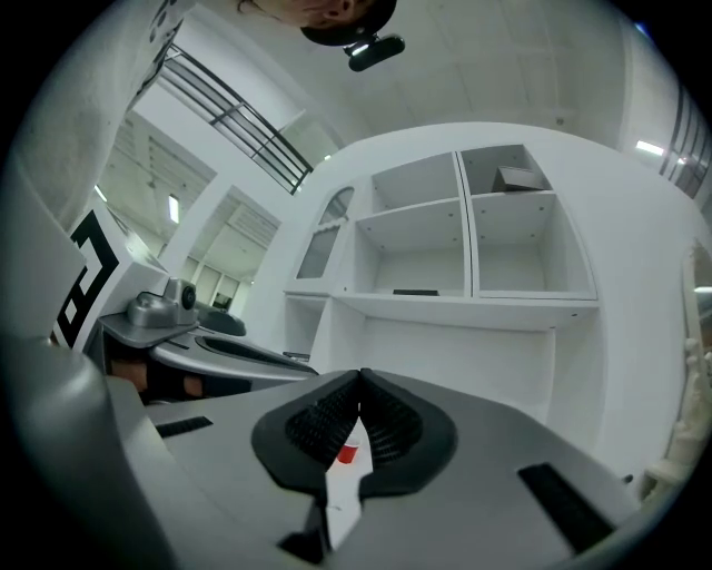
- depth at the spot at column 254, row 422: 4.5 cm
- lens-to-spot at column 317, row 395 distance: 7.3 cm
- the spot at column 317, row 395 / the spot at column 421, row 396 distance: 5.0 cm
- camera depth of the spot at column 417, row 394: 7.1 cm
